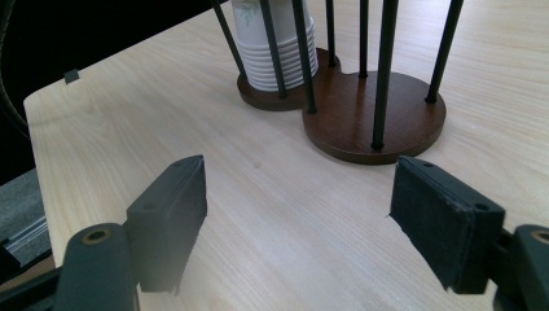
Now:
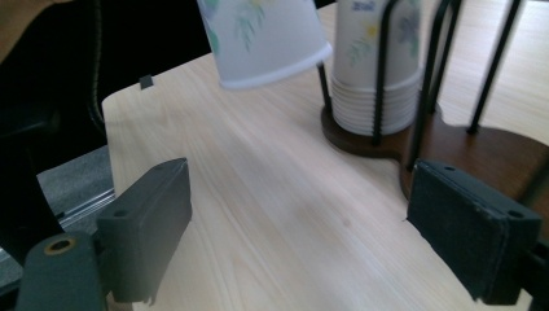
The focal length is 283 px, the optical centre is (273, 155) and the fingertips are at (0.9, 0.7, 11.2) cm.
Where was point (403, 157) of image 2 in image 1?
[305, 104]
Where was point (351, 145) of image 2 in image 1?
[264, 103]
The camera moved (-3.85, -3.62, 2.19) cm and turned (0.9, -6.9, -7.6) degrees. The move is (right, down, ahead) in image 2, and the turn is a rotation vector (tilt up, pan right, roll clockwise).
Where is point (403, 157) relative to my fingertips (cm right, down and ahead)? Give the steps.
Same point in image 1: (305, 104)
Lens distortion: small
With the camera's turn undone = (305, 104) rotated by (-0.9, 6.9, 7.6) degrees = (346, 115)
Disparity in x = 346 - 403 = -57 px
Pixels from centre = 346 - 273 = 73 px
Depth = (focal length * move right - pixels from centre * move ahead) / disparity = (283 * (-3.85) - 73 * 2.19) / (-57) = (-1089.55 - 159.87) / (-57) = -1249.42 / (-57) = 21.9 cm
Right of the camera = (x - centre x) * depth / focal length = (403 - 273) * 21.9 / 283 = 10.1 cm
Down from the camera = (y - centre y) * depth / focal length = (157 - 155) * 21.9 / 283 = 0.2 cm
From the fingertips = (right, down, depth) - fingertips = (10.1, 0.2, 21.9) - (0.9, 0.7, 11.2) = (9.2, -0.5, 10.7) cm
Is that point where the fingertips would close? no
